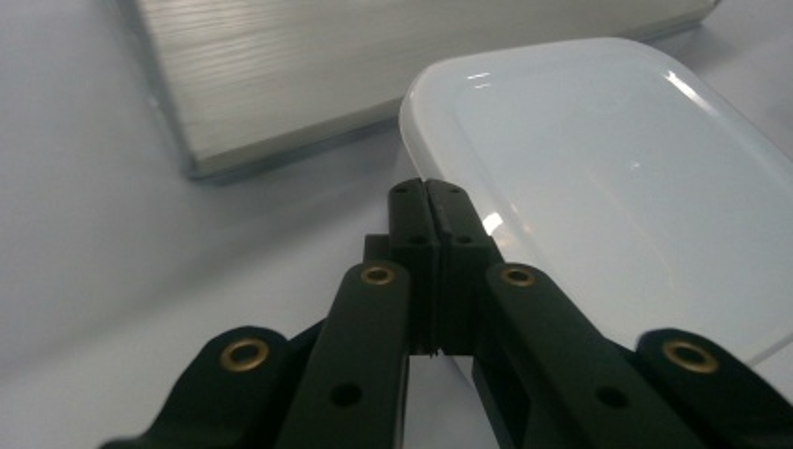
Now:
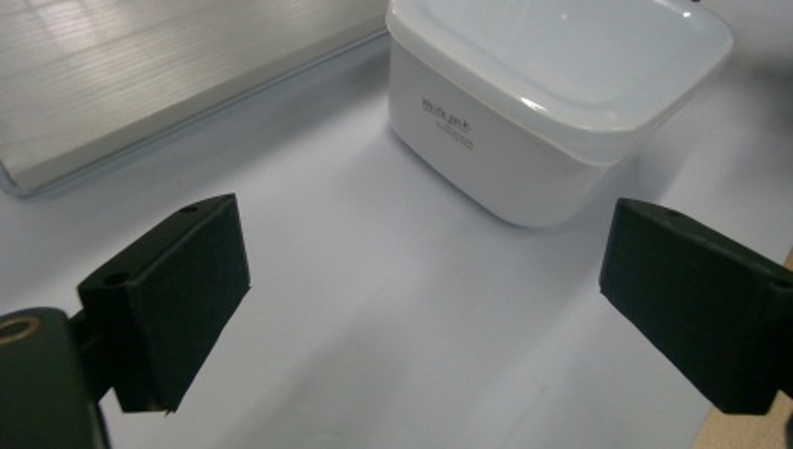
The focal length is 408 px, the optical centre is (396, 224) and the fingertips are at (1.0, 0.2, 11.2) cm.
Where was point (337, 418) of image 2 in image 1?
out of view
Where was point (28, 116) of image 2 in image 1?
[213, 95]
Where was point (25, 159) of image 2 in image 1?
[210, 143]
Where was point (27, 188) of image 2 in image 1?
[204, 172]
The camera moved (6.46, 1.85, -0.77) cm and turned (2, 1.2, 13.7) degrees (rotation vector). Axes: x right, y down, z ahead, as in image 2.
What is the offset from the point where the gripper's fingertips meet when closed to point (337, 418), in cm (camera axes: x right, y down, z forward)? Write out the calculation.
Same point in image 1: out of view, so can't triangulate
Depth by eye ≈ 13.0 cm
Right of the camera = (x − centre x) × depth / focal length = (337 − 396) × 13.0 / 408 = -1.9 cm
Down from the camera = (y − centre y) × depth / focal length = (418 − 224) × 13.0 / 408 = 6.2 cm
From the fingertips = (right, down, depth) − fingertips = (-1.9, 6.2, 13.0) − (1.0, 0.2, 11.2) = (-2.9, 6.0, 1.8) cm
Is that point where the fingertips would close? no
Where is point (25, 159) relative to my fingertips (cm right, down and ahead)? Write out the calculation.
Same point in image 1: (210, 143)
Lens distortion: small
Corrected for the turn = (210, 143) rotated by (-2, -1.2, -13.7) degrees = (188, 204)
Parallax in x = 188 − 25 = 163 px
Pixels from centre = 188 − 396 = -208 px
Depth = (focal length × move right − pixels from centre × move ahead) / parallax = (408 × 6.46 − (-208) × (-0.77)) / 163 = (2635.68 − 160.16) / 163 = 2475.52 / 163 = 15.2 cm
Right of the camera ≈ -14.0 cm
Down from the camera ≈ -2.4 cm
From the fingertips = (right, down, depth) − fingertips = (-14.0, -2.4, 15.2) − (1.0, 0.2, 11.2) = (-15.0, -2.6, 4.0) cm
Is that point where the fingertips would close? no
